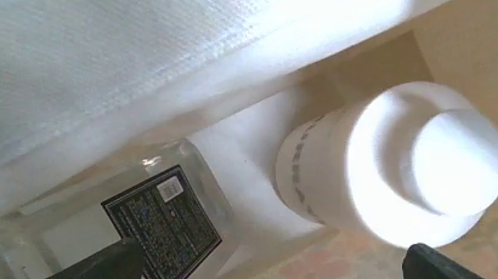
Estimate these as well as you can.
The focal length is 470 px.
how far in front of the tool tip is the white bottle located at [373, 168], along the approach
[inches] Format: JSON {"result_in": 1.6}
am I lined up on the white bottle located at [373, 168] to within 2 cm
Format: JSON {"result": false}
